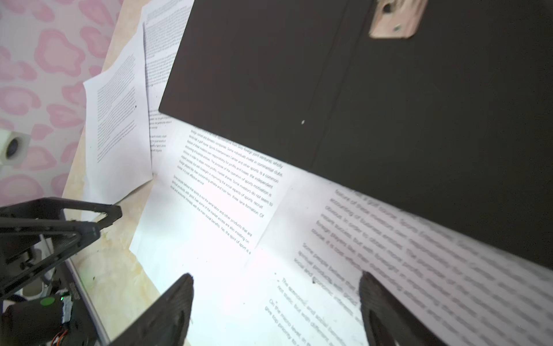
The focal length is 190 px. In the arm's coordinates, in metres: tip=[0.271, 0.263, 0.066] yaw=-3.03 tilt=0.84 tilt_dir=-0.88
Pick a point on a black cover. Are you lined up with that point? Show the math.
Black cover: pixel (427, 127)
Going straight down, the gripper lands at: (312, 261)
Offset right in the image ≈ 0.077 m
Offset up in the image ≈ 0.079 m
Image right, in the arm's axes = (cos(yaw), sin(yaw)) = (cos(-3.03), sin(-3.03)) = (-0.994, -0.111)
Image up, in the arm's axes = (-sin(yaw), cos(yaw)) = (0.111, -0.994)
Move = offset right · image right + offset up · image up = 0.077 · (-0.994, -0.111) + 0.079 · (0.111, -0.994) = (-0.068, -0.087) m
Target = tip + move = (0.271, 0.263) + (-0.068, -0.087) = (0.203, 0.176) m
Length of the move = √((-0.068)² + (-0.087)²) = 0.110 m
Lined up (within 0.02 m)? 0.110 ≥ 0.02, so no
